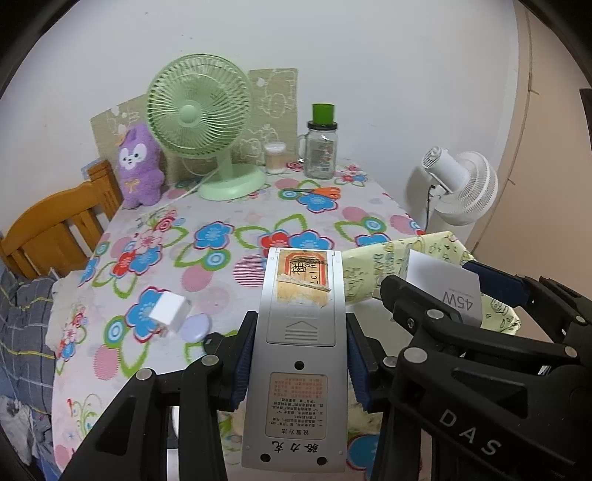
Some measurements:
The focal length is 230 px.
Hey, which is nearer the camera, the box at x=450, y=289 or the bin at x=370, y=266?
The box
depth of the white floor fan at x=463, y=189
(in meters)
0.574 meters
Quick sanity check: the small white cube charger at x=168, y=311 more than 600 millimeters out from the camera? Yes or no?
No
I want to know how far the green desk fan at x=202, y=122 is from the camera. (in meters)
0.312 meters
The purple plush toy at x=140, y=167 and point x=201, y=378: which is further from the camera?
The purple plush toy at x=140, y=167
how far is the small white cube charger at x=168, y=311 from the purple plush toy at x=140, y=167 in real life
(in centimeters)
40.0 centimeters
